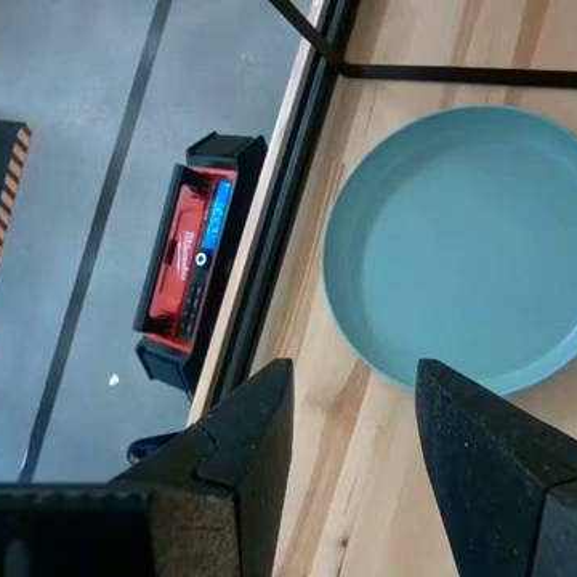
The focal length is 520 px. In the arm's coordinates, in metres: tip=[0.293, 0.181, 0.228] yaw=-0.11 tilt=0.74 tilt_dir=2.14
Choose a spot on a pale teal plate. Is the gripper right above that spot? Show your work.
Pale teal plate: pixel (472, 239)
Going straight down, the gripper lands at: (530, 394)
Gap right in the picture ≈ -0.027 m
Gap up in the picture ≈ 0.099 m
Picture right, in the arm's axes = (cos(yaw), sin(yaw)) = (cos(-0.11), sin(-0.11)) = (0.994, -0.110)
Picture up, in the arm's axes = (-sin(yaw), cos(yaw)) = (0.110, 0.994)
Move = gap right × picture right + gap up × picture up = -0.027 × (0.994, -0.110) + 0.099 × (0.110, 0.994) = (-0.016, 0.101) m
New position = tip + move = (0.293, 0.181) + (-0.016, 0.101) = (0.277, 0.282) m
Length of the move = √((-0.016)² + 0.101²) = 0.102 m
Lined up (within 0.02 m)? 0.102 ≥ 0.02, so no
